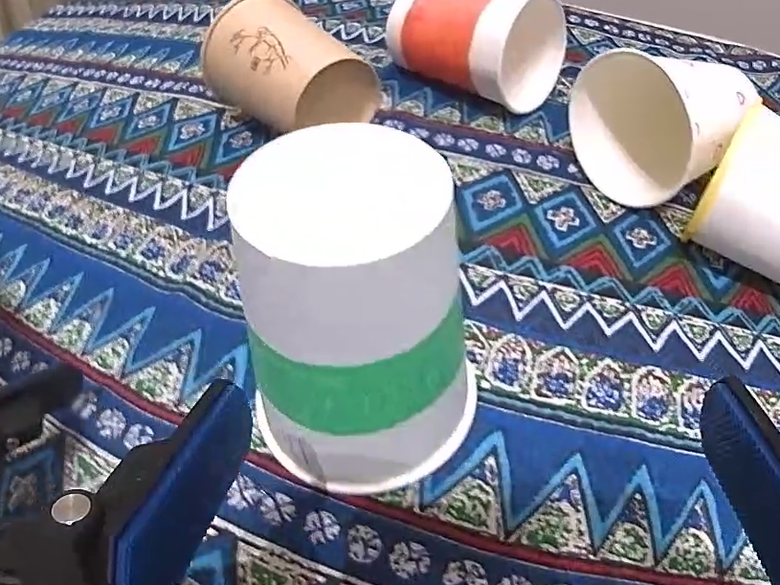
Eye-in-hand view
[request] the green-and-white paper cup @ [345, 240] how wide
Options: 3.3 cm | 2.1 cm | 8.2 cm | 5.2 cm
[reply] 5.2 cm
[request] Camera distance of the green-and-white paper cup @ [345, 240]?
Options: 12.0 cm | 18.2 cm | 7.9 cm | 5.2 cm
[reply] 12.0 cm
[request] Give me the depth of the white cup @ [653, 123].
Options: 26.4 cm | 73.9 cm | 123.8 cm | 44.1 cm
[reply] 26.4 cm
